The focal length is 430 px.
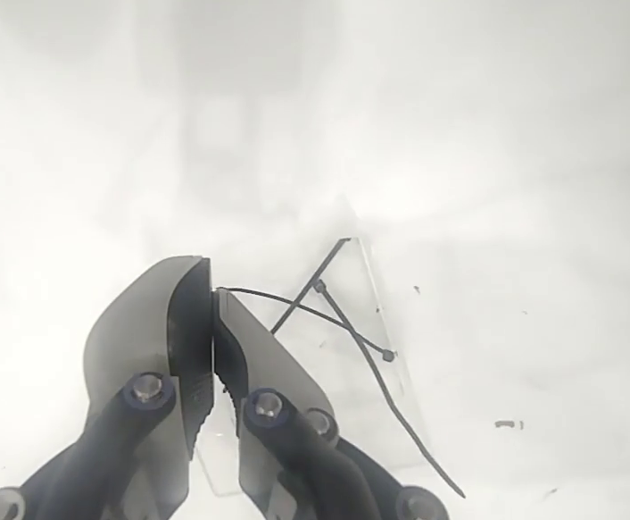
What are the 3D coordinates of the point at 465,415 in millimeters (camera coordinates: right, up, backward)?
(69, -71, -208)

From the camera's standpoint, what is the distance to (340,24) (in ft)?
0.569

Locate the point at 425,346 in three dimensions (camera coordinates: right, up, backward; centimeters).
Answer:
(4.8, -3.8, -20.1)

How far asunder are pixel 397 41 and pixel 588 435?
18.7cm

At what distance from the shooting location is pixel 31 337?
20.4 centimetres

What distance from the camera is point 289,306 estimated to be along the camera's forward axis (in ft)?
0.647

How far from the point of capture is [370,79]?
17.8 centimetres

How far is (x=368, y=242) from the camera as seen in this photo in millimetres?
191

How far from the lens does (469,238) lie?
0.190 metres

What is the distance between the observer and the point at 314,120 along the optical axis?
0.181m

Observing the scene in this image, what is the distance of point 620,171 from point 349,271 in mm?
106

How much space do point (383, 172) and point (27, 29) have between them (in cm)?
16.7

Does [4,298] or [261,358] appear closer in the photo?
[261,358]

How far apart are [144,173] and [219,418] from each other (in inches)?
5.02

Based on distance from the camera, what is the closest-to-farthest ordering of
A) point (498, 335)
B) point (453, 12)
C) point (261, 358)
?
point (261, 358) → point (453, 12) → point (498, 335)

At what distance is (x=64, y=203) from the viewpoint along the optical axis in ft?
0.617
